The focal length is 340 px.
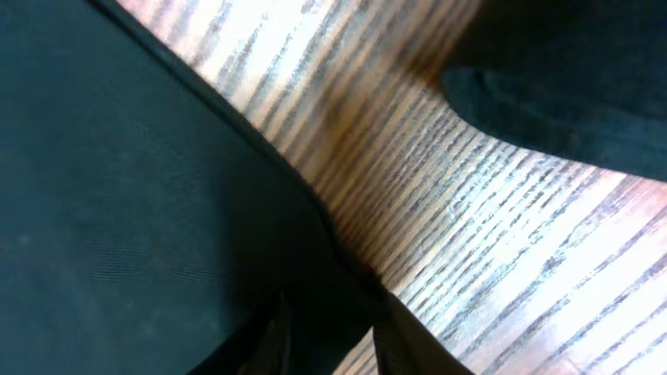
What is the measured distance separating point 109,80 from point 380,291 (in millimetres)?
87

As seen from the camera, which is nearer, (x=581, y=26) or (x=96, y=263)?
(x=581, y=26)

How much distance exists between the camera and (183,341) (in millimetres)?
103

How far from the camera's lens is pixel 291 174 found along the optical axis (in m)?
0.09

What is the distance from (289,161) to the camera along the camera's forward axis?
88 mm

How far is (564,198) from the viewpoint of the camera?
0.09 metres

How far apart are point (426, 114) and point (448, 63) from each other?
0.041ft

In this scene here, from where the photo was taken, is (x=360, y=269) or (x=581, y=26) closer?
(x=581, y=26)

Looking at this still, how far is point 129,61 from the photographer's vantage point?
0.259 ft

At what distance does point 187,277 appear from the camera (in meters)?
0.10

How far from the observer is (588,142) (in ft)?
0.25

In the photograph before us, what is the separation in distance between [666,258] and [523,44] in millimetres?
72

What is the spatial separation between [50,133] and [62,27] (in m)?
0.03

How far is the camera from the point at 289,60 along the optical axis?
81 mm

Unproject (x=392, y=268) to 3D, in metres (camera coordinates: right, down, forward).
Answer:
(0.018, 0.023, 0.096)

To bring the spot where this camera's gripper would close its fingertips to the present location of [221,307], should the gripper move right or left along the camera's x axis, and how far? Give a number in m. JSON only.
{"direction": "left", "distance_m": 0.031}

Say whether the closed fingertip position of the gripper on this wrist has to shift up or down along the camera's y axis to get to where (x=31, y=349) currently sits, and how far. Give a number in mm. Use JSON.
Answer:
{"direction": "down", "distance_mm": 18}

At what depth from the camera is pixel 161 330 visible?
10.2 cm

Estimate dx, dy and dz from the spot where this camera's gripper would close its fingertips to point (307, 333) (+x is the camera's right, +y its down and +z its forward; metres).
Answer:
(-0.006, 0.008, 0.002)

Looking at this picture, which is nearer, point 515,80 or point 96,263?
point 515,80

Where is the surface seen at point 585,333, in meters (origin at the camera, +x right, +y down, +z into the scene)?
(0.075, 0.043, 0.098)

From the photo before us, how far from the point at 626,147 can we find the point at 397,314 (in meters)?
0.06

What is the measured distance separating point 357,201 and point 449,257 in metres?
0.03

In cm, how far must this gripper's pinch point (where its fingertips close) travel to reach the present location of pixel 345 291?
0.8

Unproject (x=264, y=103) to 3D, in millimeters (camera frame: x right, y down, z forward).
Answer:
(-16, -21, 84)
